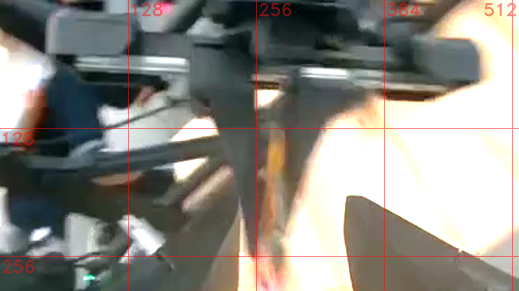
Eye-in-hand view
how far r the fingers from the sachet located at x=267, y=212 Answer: It measures 7.5 centimetres.
